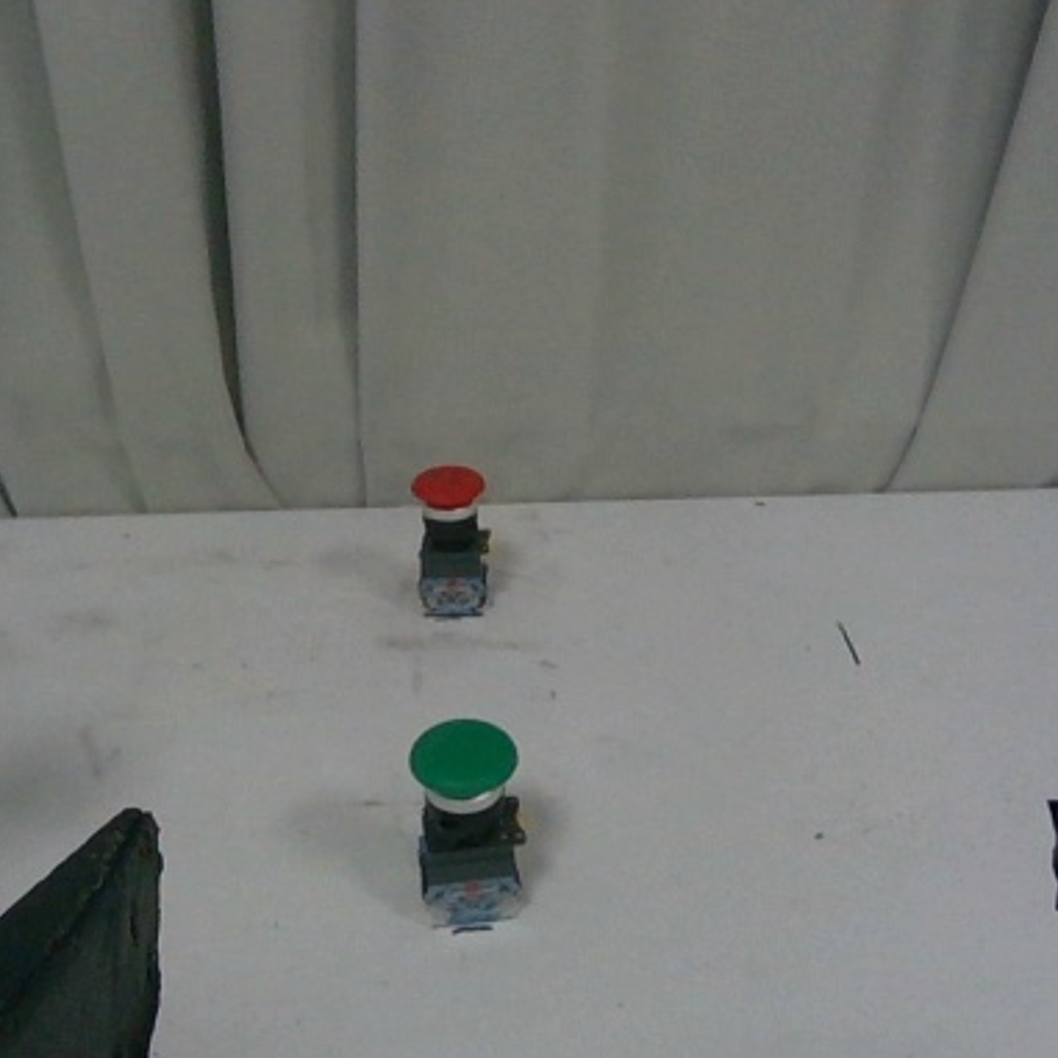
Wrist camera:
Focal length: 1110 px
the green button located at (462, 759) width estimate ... 38 mm.
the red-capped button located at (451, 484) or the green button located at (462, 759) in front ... The green button.
